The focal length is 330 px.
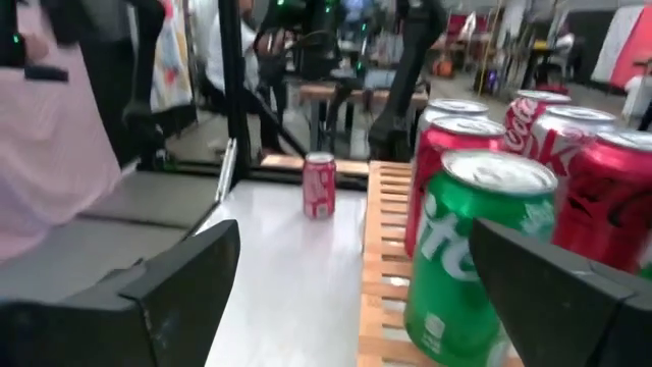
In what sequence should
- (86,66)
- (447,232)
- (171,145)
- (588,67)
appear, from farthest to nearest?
(588,67), (171,145), (86,66), (447,232)

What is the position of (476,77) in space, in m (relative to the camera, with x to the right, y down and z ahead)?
(2.468, -1.754, 5.381)

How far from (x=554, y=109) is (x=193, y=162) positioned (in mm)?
813

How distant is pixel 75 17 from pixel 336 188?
7.602ft

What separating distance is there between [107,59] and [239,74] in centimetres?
231.1

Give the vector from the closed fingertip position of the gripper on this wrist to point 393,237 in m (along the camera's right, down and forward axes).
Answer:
(0.058, 0.034, 0.223)

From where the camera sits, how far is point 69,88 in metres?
2.063

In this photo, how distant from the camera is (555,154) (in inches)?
11.92

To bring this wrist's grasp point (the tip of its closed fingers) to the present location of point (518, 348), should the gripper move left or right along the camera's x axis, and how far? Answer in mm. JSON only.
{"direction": "right", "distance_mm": 40}

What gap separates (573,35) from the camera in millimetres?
4943

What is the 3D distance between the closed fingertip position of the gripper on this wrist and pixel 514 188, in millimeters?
90

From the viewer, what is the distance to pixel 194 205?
0.728 metres

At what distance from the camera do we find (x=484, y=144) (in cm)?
23.6

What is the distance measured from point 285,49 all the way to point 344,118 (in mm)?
3181

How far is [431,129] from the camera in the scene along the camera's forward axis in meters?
0.260

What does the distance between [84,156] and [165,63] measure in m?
1.329

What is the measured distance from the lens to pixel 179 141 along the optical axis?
3497 mm

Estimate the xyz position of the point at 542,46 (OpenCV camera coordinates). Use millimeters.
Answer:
(3372, -2156, 5082)

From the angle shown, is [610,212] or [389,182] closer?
[610,212]

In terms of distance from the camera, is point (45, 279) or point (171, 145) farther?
point (171, 145)

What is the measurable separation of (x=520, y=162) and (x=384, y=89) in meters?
1.945

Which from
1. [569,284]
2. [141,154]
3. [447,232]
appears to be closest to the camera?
[569,284]

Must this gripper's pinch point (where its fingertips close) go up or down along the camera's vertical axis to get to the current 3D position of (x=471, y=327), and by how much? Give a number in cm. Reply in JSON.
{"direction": "down", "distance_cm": 5.9}

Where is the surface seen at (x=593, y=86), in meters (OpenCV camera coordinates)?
(4.178, -1.543, 5.097)

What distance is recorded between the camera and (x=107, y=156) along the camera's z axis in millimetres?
2429

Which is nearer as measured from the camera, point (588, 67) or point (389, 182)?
point (389, 182)

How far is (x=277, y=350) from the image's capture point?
400 mm
